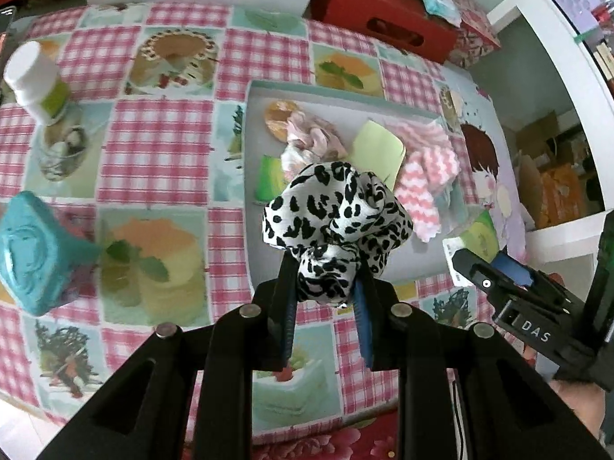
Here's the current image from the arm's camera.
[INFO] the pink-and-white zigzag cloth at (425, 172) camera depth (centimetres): 31.7
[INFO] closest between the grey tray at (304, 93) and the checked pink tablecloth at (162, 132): checked pink tablecloth
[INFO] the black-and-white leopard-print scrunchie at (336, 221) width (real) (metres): 0.045
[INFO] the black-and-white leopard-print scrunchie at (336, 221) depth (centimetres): 9.8
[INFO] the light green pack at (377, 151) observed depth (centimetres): 30.1
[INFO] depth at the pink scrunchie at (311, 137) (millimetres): 264
